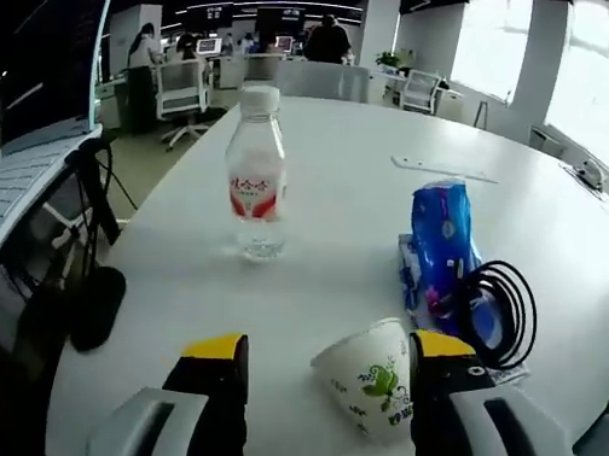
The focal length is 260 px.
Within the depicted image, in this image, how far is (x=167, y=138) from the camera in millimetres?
2446

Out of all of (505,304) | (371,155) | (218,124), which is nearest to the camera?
(505,304)

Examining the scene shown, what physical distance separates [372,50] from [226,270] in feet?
19.602

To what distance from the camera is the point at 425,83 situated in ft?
8.632

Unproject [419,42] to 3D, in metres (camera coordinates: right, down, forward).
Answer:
(2.492, -4.219, 4.201)

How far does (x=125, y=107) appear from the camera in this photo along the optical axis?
2.542 metres

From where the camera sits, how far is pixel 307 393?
0.558 feet

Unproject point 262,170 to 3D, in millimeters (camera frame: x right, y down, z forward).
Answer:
(-34, -47, 203)

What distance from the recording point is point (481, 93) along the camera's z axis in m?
2.666

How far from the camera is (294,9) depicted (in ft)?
7.709

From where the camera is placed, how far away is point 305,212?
34.8cm

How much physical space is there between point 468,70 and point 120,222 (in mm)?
4901

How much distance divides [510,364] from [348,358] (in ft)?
0.555

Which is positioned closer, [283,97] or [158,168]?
[283,97]

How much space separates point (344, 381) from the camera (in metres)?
0.137

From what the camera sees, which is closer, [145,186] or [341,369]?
[341,369]

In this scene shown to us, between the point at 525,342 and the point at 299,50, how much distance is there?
138.72 inches
